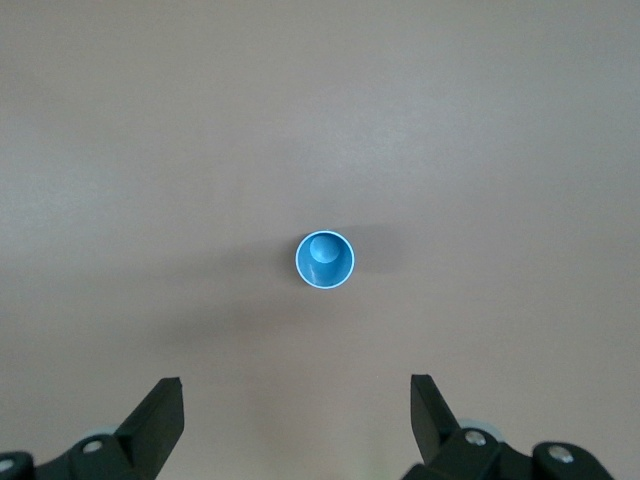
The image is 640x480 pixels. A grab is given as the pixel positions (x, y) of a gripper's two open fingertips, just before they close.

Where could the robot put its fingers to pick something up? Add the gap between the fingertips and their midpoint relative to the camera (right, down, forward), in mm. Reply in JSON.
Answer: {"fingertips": [[331, 262], [356, 282]], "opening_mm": 49, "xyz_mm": [32, 46, 580]}

